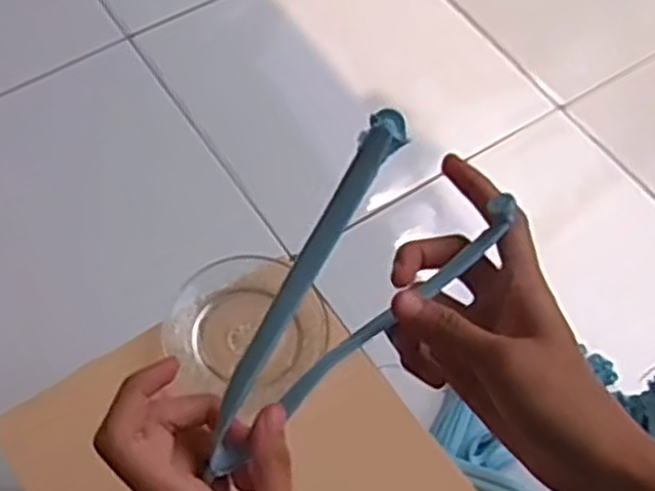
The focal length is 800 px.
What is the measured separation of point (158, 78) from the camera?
0.992 metres

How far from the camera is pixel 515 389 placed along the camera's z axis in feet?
1.045

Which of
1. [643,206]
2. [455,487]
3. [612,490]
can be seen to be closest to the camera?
[612,490]

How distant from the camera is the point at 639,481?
308 mm

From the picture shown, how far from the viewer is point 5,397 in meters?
0.861

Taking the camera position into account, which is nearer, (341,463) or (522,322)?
(522,322)

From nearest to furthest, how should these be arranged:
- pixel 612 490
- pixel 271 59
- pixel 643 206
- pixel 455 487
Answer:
pixel 612 490 → pixel 455 487 → pixel 643 206 → pixel 271 59

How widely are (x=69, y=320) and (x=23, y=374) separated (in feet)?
0.257

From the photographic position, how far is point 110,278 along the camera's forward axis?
37.09 inches

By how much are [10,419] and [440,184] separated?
0.504m

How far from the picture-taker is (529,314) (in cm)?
33.0

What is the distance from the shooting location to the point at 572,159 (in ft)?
3.253

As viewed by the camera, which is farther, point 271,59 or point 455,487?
point 271,59

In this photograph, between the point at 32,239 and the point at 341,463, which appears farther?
the point at 32,239

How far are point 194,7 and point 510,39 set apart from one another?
1.369ft

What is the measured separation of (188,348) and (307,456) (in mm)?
111

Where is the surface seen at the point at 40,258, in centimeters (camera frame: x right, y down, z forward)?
(-33.6, 1.5, 93.7)

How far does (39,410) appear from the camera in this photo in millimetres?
543

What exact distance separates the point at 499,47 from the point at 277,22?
29.0cm

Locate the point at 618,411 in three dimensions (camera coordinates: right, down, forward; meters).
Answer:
(0.115, 0.066, 0.319)

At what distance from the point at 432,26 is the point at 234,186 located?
14.48 inches

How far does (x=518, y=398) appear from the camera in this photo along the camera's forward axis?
31.9cm

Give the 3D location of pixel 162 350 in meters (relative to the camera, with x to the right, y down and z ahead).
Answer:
(-0.115, 0.073, 0.558)
